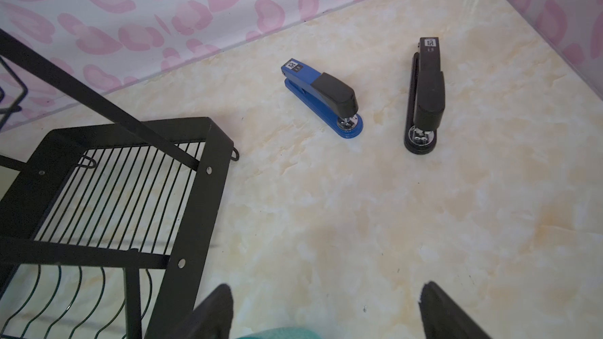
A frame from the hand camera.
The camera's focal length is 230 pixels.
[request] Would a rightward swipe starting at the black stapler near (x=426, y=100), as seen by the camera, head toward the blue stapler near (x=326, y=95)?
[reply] No
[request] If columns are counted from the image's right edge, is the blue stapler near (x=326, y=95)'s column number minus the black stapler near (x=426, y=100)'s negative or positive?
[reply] Positive
